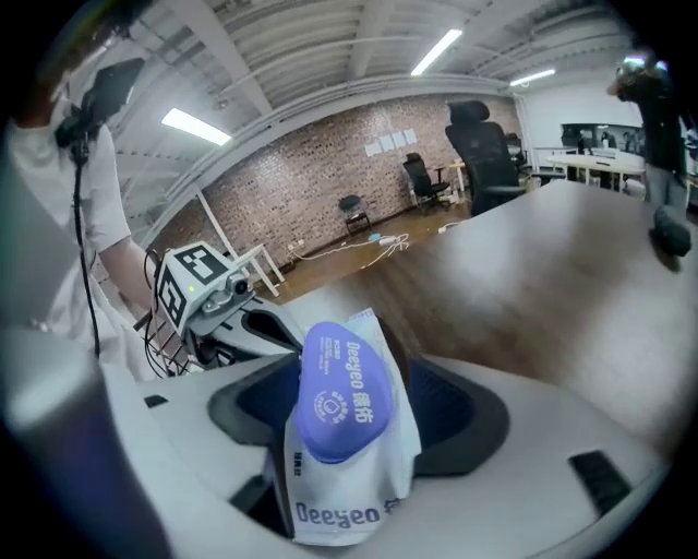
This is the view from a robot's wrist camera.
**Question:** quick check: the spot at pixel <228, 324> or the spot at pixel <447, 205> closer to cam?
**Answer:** the spot at pixel <228, 324>

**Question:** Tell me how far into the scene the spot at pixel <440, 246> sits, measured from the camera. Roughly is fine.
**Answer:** 0.3 meters

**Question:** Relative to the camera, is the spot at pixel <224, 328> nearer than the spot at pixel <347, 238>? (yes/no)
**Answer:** yes

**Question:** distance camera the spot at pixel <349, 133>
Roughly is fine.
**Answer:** 2.6 meters

